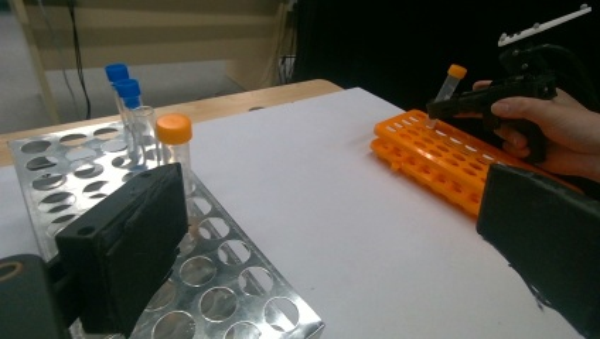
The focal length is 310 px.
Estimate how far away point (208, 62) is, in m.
2.407
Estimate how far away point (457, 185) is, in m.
0.376
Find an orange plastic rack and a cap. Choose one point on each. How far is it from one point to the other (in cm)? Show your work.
Orange plastic rack: at (440, 156), depth ≈ 38.9 cm
Cap: at (173, 123), depth ≈ 18.5 cm
Difference in the image plane ≈ 25.5 cm
Depth difference = 38.9 - 18.5 = 20.4 cm
Total distance = √(difference in the image plane² + depth difference²) = √(25.5² + 20.4²) = 32.7 cm
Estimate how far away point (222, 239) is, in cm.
19.2
